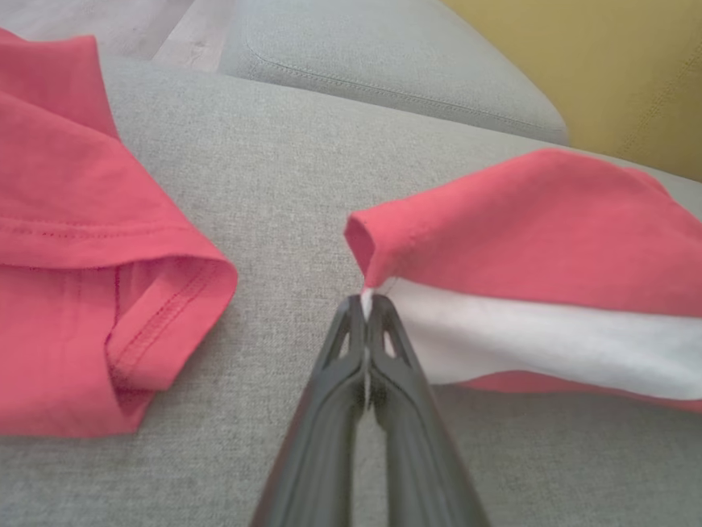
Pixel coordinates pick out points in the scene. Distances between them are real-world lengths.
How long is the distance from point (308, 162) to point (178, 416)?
0.544ft

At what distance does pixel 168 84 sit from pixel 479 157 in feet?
0.804

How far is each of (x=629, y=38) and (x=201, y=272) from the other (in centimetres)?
71.7

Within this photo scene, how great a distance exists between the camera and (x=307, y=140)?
0.271 m

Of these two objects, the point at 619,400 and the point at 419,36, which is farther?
the point at 419,36

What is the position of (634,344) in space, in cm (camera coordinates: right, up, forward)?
(10.7, -3.1, 14.6)

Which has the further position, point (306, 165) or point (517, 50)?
point (517, 50)

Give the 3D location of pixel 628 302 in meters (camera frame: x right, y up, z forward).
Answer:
(0.108, -0.015, 0.150)

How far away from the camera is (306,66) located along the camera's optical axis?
19.20 inches

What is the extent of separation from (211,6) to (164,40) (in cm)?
44.2

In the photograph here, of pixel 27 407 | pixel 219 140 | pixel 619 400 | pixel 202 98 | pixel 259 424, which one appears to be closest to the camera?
pixel 27 407

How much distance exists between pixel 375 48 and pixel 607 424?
20.76 inches

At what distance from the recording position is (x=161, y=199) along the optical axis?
0.519ft

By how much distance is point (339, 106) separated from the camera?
13.04 inches

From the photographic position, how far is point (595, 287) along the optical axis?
0.485 feet

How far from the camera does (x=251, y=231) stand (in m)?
0.197

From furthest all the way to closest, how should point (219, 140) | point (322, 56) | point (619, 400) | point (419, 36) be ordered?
point (419, 36) → point (322, 56) → point (219, 140) → point (619, 400)

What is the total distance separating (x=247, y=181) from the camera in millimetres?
223

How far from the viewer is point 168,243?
0.484ft

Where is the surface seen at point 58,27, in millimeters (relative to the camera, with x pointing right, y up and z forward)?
(-820, 658, 1058)

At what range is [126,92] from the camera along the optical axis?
0.263 m

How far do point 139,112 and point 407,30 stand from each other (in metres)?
0.504

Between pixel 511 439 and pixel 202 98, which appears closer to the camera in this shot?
pixel 511 439
